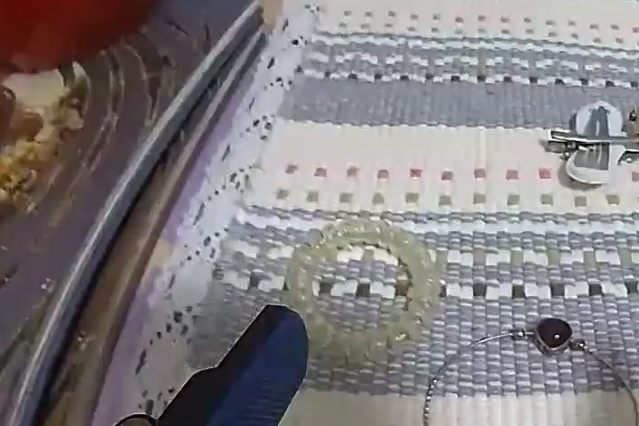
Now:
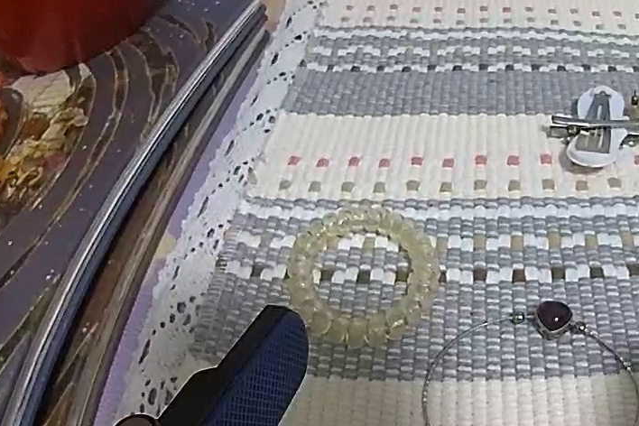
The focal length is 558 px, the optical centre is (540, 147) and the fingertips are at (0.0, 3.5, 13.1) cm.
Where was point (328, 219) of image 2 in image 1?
[327, 231]
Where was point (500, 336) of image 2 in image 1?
[500, 352]
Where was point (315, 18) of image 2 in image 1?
[312, 23]
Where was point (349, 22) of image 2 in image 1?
[347, 28]
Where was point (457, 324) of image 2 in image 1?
[458, 339]
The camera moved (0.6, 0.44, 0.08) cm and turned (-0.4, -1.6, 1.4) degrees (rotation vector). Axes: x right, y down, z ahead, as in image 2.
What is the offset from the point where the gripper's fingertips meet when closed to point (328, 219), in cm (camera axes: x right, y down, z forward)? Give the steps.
In image 1: (327, 231)
Lens distortion: large, but it mostly cancels out here
With the camera's turn undone = (327, 231) rotated by (0.4, 1.6, -1.4) degrees = (347, 231)
Disparity in x = 347 − 328 = 19 px
Pixels from centre = 347 − 540 = -193 px
Depth = (focal length × move right − pixels from centre × move ahead) / disparity = (558 × 0.6 − (-193) × 0.08) / 19 = (334.8 − (-15.44)) / 19 = 350.24 / 19 = 18.4 cm
Right of the camera ≈ -7.4 cm
Down from the camera ≈ 2.5 cm
From the fingertips = (right, down, depth) − fingertips = (-7.4, 2.5, 18.4) − (0.0, 3.5, 13.1) = (-7.4, -1.0, 5.3) cm
Between the fingers? no
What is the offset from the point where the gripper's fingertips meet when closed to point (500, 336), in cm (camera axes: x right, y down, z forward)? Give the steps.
In image 1: (500, 352)
Lens distortion: small
With the camera's turn undone = (500, 352) rotated by (0.4, 1.6, -1.4) degrees = (521, 348)
Disparity in x = 521 − 500 = 21 px
Pixels from centre = 521 − 540 = -19 px
Depth = (focal length × move right − pixels from centre × move ahead) / disparity = (558 × 0.6 − (-19) × 0.08) / 21 = (334.8 − (-1.52)) / 21 = 336.32 / 21 = 16.0 cm
Right of the camera ≈ -1.2 cm
Down from the camera ≈ 5.7 cm
From the fingertips = (right, down, depth) − fingertips = (-1.2, 5.7, 16.0) − (0.0, 3.5, 13.1) = (-1.2, 2.2, 2.9) cm
Between the fingers? no
